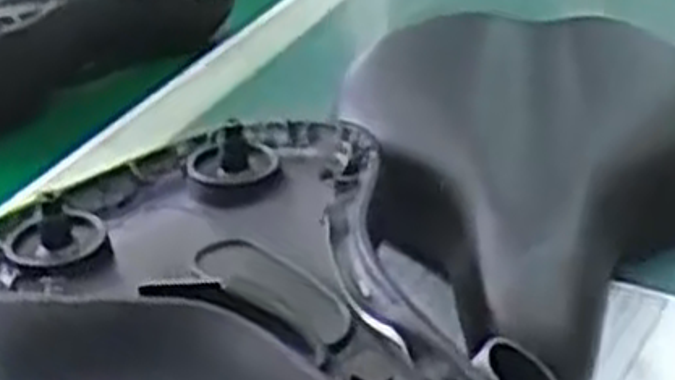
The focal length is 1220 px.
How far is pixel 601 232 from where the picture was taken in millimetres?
515

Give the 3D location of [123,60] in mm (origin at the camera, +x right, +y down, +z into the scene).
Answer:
(-133, -81, 760)

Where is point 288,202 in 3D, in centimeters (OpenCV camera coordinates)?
(-2.1, 0.5, 51.9)

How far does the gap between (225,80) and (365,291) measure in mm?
301

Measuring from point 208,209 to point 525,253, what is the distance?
139 mm

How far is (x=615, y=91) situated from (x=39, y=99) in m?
0.377

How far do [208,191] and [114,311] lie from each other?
110 mm

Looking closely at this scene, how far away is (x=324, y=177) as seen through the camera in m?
0.532

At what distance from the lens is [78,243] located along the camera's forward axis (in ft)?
1.631

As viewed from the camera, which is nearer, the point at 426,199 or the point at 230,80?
the point at 426,199

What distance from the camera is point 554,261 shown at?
482 millimetres

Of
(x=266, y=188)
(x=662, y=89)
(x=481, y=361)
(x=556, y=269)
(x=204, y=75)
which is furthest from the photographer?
(x=204, y=75)

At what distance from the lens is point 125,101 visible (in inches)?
31.41

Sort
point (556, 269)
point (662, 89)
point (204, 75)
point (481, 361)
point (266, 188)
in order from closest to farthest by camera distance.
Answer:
point (481, 361) < point (556, 269) < point (266, 188) < point (662, 89) < point (204, 75)

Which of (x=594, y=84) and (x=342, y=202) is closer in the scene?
(x=342, y=202)

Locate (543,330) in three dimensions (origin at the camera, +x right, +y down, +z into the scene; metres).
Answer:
(0.078, 0.053, 0.467)

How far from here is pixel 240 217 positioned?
1.698ft

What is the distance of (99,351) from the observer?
17.54 inches

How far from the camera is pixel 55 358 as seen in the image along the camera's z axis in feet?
1.470

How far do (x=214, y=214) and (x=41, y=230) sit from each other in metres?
0.073

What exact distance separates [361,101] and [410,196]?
51mm

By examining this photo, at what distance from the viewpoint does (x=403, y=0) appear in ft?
3.039

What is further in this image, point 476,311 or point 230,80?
point 230,80
